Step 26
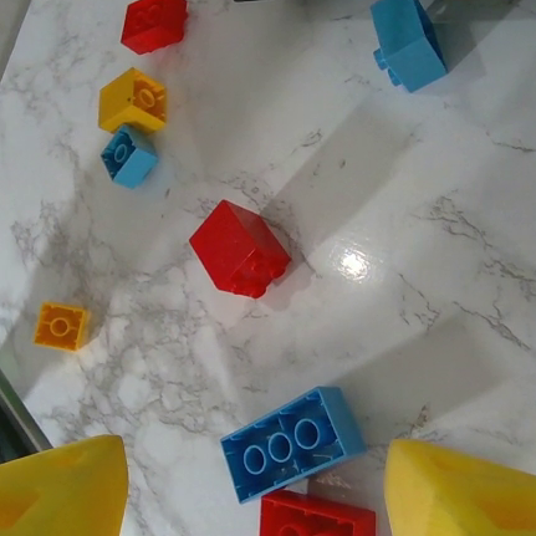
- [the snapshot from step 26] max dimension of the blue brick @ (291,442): 0.07 meters.
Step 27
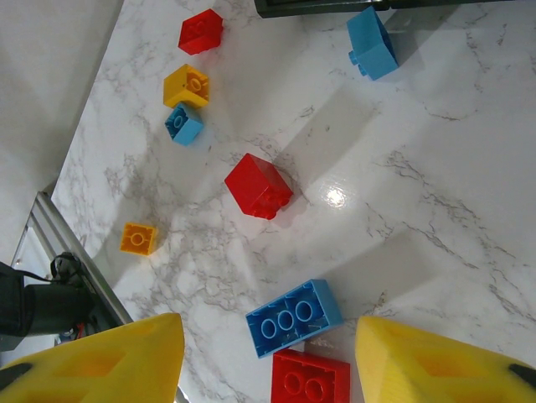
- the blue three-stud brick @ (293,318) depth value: 0.22 meters.
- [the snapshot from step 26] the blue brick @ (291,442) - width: 0.03 meters.
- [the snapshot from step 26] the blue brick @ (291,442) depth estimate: 0.22 meters.
